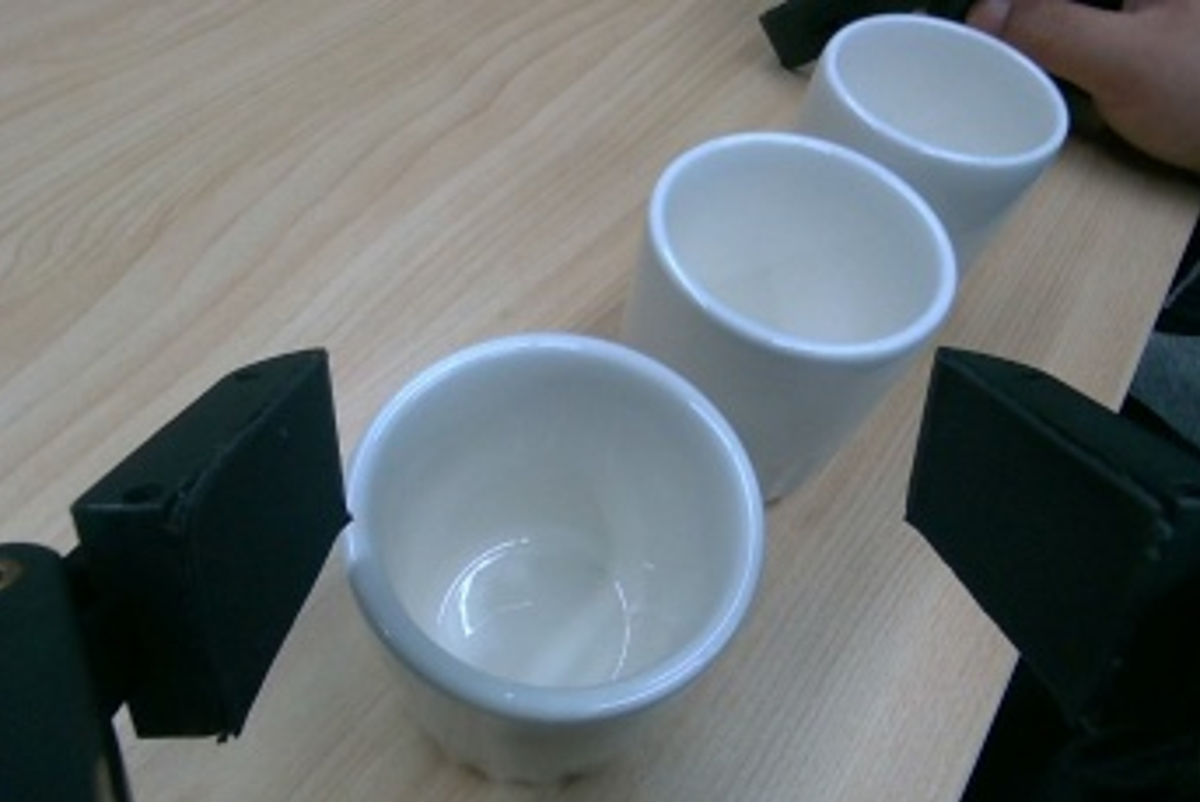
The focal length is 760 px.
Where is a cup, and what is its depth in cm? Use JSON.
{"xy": [554, 534], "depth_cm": 17.5}
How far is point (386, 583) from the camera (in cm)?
9.8
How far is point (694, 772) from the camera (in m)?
0.16
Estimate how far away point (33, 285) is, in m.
0.21
